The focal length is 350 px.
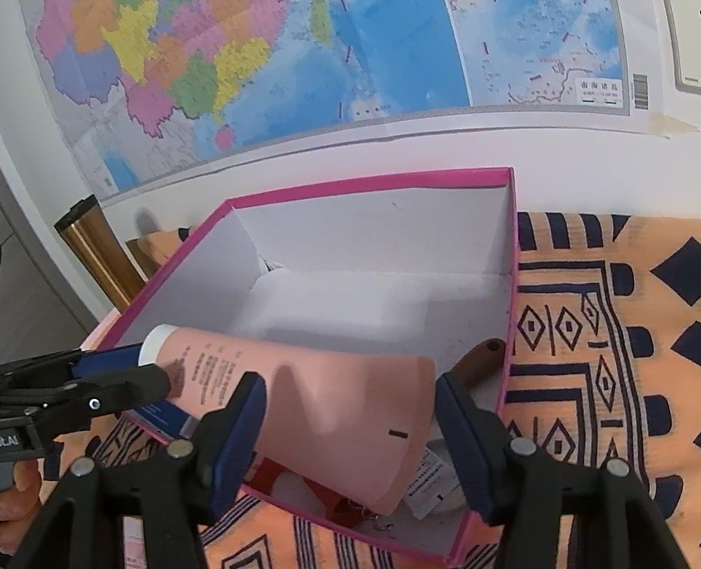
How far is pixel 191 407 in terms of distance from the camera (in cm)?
15.2

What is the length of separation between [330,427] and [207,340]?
0.086 meters

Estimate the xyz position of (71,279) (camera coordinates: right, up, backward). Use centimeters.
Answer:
(-116.4, 2.9, -111.5)

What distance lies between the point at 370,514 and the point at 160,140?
1.655ft

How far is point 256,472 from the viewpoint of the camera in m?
0.221

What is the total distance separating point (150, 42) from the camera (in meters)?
0.299

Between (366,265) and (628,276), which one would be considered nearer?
(628,276)

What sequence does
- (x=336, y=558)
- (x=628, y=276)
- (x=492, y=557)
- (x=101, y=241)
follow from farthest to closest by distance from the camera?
(x=101, y=241), (x=628, y=276), (x=336, y=558), (x=492, y=557)

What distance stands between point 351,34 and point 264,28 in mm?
89

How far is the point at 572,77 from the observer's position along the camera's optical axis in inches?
7.22

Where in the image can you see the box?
[504, 297]

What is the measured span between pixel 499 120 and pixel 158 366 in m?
0.283

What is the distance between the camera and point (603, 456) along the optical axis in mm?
156

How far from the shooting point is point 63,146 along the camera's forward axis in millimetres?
547

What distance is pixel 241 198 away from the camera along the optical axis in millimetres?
350

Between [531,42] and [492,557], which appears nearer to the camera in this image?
[492,557]

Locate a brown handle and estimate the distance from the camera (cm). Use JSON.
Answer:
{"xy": [481, 362], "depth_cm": 22.3}

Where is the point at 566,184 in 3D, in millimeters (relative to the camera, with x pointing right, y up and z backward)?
(179, 84, -242)

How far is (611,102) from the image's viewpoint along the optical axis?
179 mm

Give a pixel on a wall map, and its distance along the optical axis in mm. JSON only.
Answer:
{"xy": [305, 38], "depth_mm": 250}
